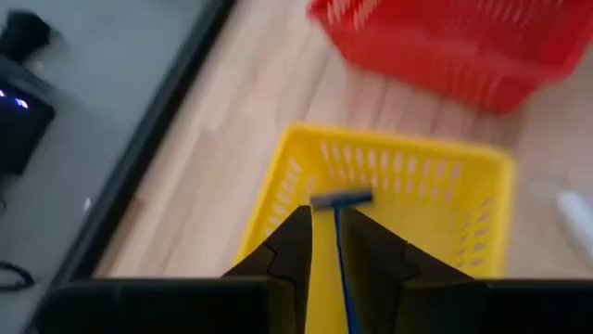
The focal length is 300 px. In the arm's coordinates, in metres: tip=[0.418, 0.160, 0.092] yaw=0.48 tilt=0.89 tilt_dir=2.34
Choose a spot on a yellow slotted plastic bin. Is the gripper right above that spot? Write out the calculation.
Yellow slotted plastic bin: at (441, 182)
Going straight down, the gripper lands at: (363, 266)
Gap right in the image: about 0.050 m
Gap up in the image: about 0.035 m
Image right, in the arm's axes = (cos(yaw), sin(yaw)) = (cos(0.48), sin(0.48)) = (0.887, 0.462)
Image up, in the arm's axes = (-sin(yaw), cos(yaw)) = (-0.462, 0.887)
Move = gap right * image right + gap up * image up = 0.050 * (0.887, 0.462) + 0.035 * (-0.462, 0.887) = (0.028, 0.054) m
Target = tip + move = (0.418, 0.160) + (0.028, 0.054) = (0.446, 0.214) m
Length of the move = sqrt(0.028^2 + 0.054^2) = 0.061 m
Lined up (within 0.02 m)? 0.061 >= 0.02, so no
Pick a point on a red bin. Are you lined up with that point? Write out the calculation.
Red bin: at (491, 60)
Going straight down, the gripper lands at: (363, 266)
Gap right in the image: about 0.081 m
Gap up in the image: about 0.084 m
Image right, in the arm's axes = (cos(yaw), sin(yaw)) = (cos(0.48), sin(0.48)) = (0.887, 0.462)
Image up, in the arm's axes = (-sin(yaw), cos(yaw)) = (-0.462, 0.887)
Move = gap right * image right + gap up * image up = 0.081 * (0.887, 0.462) + 0.084 * (-0.462, 0.887) = (0.033, 0.112) m
Target = tip + move = (0.418, 0.160) + (0.033, 0.112) = (0.451, 0.272) m
Length of the move = sqrt(0.033^2 + 0.112^2) = 0.117 m
Lined up (within 0.02 m)? 0.117 >= 0.02, so no
